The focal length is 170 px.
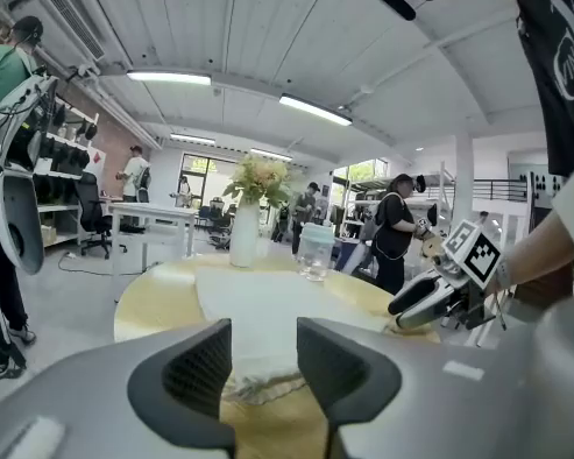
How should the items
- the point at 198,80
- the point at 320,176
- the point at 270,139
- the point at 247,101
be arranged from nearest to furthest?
the point at 198,80, the point at 247,101, the point at 270,139, the point at 320,176

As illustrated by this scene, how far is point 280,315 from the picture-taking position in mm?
237

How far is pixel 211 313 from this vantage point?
20.2 centimetres

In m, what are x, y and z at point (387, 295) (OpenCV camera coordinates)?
(0.270, 0.173, 0.426)

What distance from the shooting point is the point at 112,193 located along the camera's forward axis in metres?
3.066

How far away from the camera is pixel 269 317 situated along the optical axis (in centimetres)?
22.4

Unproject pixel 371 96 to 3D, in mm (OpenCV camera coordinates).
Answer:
(1361, -2057, 2251)

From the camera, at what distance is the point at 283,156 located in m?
4.918

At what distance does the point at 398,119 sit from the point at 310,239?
11.680ft

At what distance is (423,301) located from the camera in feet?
0.712

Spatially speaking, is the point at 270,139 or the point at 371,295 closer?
the point at 371,295

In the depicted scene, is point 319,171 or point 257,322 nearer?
point 257,322

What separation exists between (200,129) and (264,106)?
1834 mm

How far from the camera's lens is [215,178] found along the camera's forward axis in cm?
479.0

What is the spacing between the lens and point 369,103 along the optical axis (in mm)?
2432

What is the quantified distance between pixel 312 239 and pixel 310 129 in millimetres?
4057

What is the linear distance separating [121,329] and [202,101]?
409.3 centimetres

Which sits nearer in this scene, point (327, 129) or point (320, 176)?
point (327, 129)

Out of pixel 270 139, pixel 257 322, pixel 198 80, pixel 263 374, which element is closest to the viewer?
pixel 263 374

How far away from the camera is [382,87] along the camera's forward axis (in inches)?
79.03

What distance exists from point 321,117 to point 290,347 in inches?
151.49

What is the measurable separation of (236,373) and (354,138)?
4537 mm

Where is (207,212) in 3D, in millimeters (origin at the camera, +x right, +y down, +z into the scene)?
(-2412, -529, 5013)
